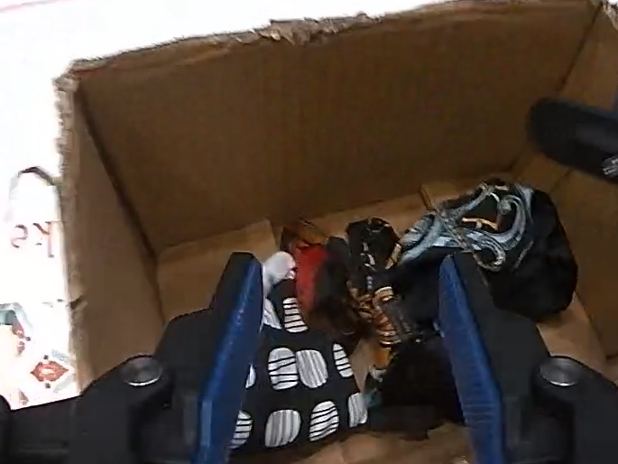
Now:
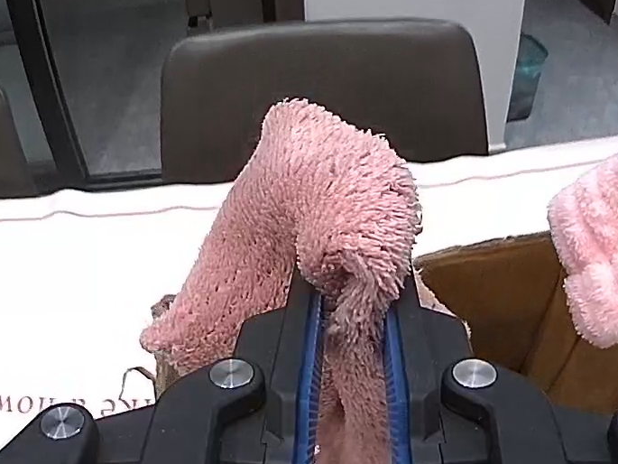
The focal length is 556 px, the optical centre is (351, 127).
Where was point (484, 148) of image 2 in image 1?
out of view
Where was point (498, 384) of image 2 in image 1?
on the gripper
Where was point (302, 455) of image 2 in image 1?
on the gripper
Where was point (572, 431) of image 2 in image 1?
on the gripper
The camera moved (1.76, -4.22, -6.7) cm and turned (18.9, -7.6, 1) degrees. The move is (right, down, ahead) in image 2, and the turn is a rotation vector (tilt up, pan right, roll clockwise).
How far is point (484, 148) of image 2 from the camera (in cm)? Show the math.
In image 1: out of view, so can't triangulate
Estimated depth ~ 64.8 cm
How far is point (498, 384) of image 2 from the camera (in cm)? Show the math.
In image 1: it moves with the camera, so can't triangulate
Estimated depth ~ 7.3 cm
